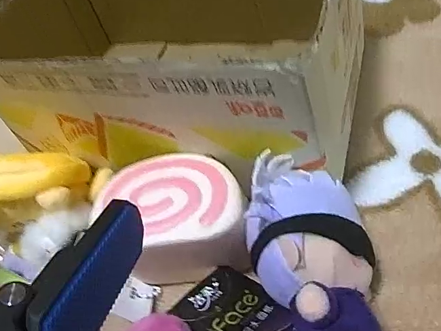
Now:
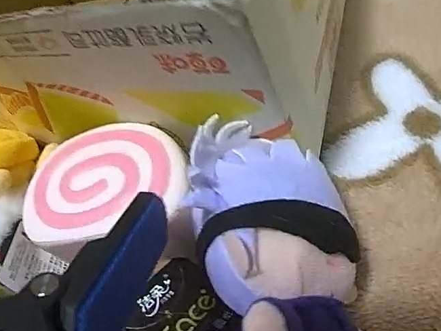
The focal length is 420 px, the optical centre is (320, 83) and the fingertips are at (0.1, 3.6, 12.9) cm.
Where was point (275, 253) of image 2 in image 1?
[317, 253]
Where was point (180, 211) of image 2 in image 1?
[237, 222]
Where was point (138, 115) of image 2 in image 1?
[197, 147]
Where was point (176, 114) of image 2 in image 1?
[232, 148]
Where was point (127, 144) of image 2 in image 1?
[187, 170]
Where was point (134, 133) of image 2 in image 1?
[194, 162]
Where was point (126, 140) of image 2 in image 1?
[187, 167]
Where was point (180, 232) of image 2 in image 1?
[234, 241]
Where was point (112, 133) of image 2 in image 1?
[173, 161]
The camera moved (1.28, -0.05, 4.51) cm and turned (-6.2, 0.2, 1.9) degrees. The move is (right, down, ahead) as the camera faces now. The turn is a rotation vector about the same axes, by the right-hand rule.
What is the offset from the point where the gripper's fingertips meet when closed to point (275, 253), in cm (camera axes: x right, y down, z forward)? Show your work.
Same point in image 1: (317, 253)
Lens distortion: significant, but it mostly cancels in the depth
With the camera's turn undone = (317, 253) rotated by (6.2, -0.2, -1.9) degrees = (320, 202)
Parallax in y = 202 − 253 = -51 px
Pixels from centre = 202 − 83 = 119 px
Depth = (focal length × move down − pixels from centre × move ahead) / parallax = (420 × (-0.05) − 119 × 4.51) / (-51) = (-21 − 536.69) / (-51) = -557.69 / (-51) = 10.9 cm
Right of the camera ≈ -1.2 cm
Down from the camera ≈ 4.7 cm
Offset = (right, down, depth) − fingertips = (-1.2, 4.7, 10.9) − (0.1, 3.6, 12.9) = (-1.3, 1.1, -2.0) cm
Between the fingers? yes
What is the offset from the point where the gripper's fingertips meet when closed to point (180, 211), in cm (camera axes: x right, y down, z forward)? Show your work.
Same point in image 1: (237, 222)
Lens distortion: too large to triangulate
Estimated depth ≈ 13.8 cm
Right of the camera ≈ -4.9 cm
Down from the camera ≈ 4.5 cm
Offset = (right, down, depth) − fingertips = (-4.9, 4.5, 13.8) − (0.1, 3.6, 12.9) = (-5.0, 0.9, 0.9) cm
Between the fingers? no
